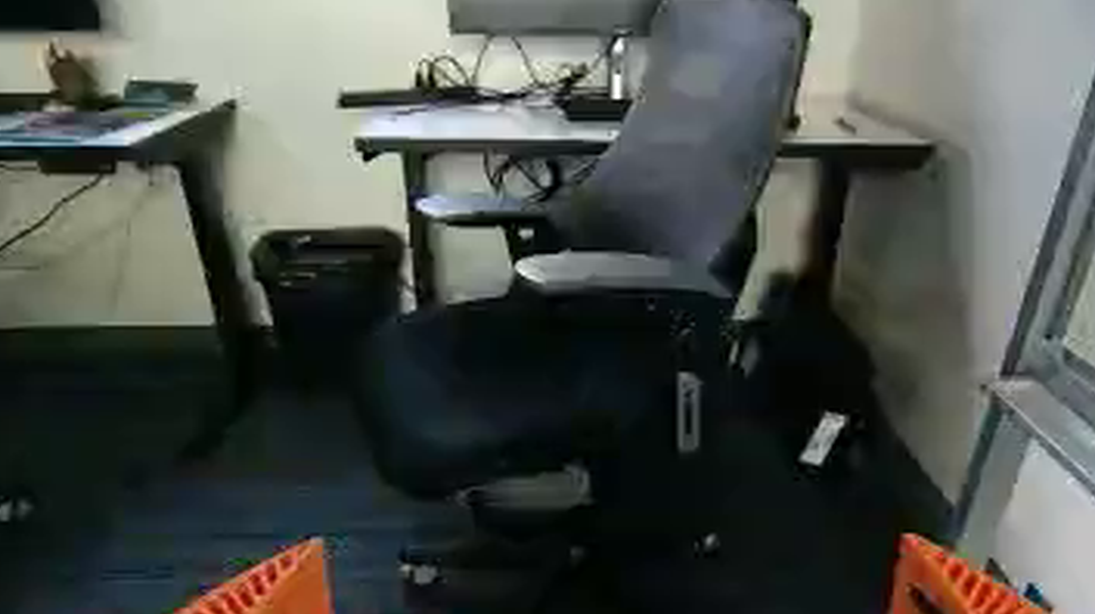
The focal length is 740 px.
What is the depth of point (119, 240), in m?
2.11
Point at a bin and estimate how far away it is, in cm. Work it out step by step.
Location: (330, 299)
Edges: (327, 231), (334, 383)
Size in the image = sqrt((334 - 327)^2 + (383 - 231)^2) = 152 px
True size: about 42.3 cm
Depth = focal length * true size / size in the image = 740 * 42.3 / 152 = 205.9 cm
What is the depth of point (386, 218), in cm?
213.1
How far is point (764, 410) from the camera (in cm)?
207.0
